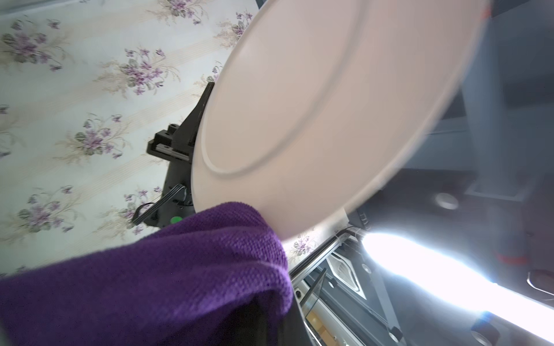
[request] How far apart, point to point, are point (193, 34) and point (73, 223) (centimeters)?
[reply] 61.9 cm
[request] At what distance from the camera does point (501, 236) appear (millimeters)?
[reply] About 1509 mm.
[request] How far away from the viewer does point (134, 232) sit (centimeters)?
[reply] Looks like 58.2 cm.
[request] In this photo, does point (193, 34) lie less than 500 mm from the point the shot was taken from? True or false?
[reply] false
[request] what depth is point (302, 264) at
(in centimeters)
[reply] Around 81.0 cm.
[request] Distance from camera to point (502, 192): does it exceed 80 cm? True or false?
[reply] true
